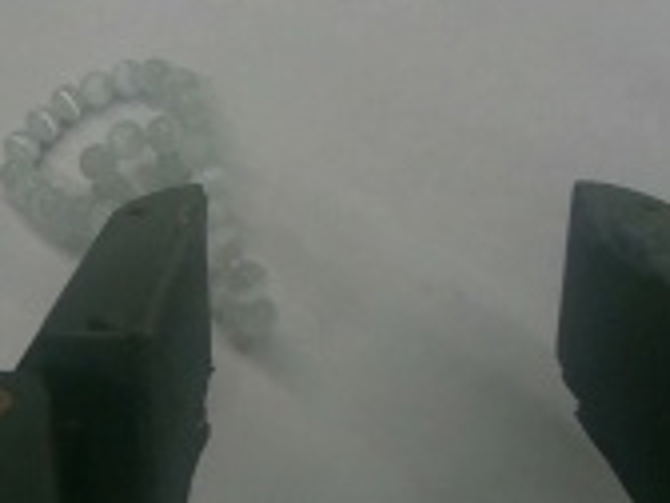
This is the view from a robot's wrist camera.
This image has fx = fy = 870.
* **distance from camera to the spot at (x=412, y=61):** 5.8 inches
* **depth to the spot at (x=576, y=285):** 3.8 inches
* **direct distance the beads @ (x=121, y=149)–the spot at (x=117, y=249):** 1.9 inches
